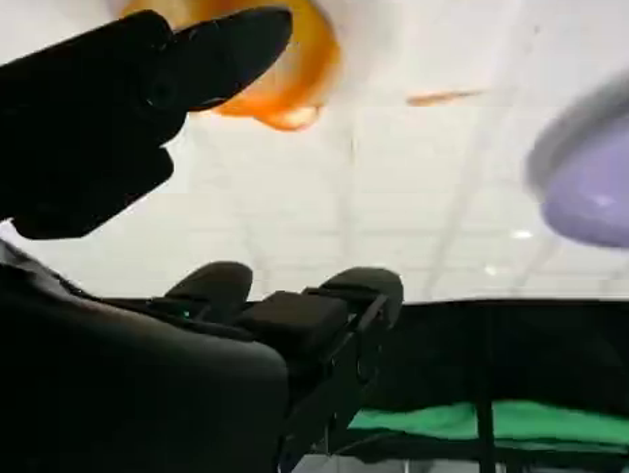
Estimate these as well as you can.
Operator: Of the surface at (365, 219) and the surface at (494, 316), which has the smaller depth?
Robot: the surface at (365, 219)
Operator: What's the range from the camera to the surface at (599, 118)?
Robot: 306 mm
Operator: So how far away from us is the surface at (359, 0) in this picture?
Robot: 240 mm
